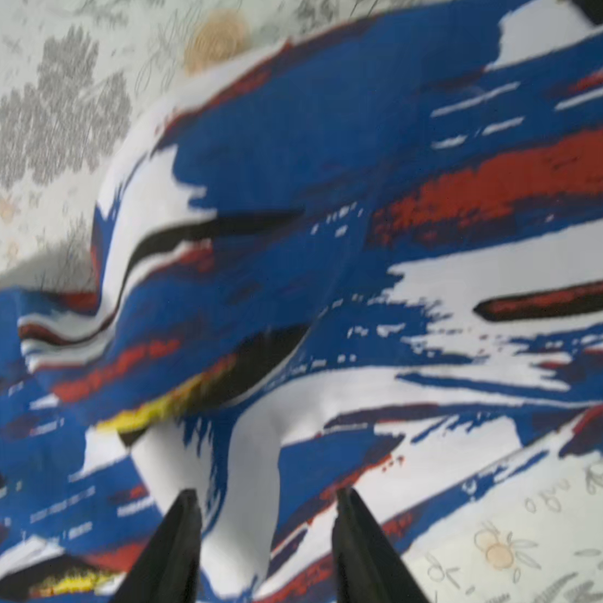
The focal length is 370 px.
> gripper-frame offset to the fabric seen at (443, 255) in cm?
right 7.9 cm, up 3.0 cm, forward 9.6 cm
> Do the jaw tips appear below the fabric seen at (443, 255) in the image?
yes
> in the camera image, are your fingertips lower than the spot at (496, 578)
no
